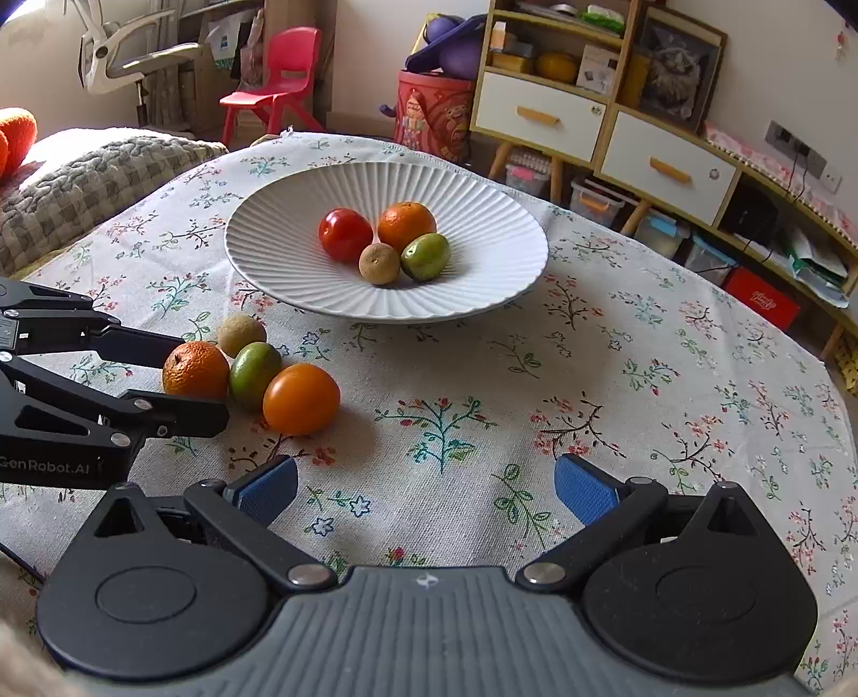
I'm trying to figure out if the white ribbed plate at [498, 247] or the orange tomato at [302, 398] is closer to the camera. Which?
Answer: The orange tomato.
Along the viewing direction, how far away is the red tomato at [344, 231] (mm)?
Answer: About 246 millimeters.
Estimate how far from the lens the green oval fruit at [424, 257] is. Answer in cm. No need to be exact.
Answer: About 24 centimeters.
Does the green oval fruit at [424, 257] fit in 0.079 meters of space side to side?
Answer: Yep.
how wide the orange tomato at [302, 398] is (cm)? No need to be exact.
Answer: About 3 centimeters.
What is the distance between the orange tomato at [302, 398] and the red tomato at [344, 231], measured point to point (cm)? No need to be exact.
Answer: About 13 centimeters.
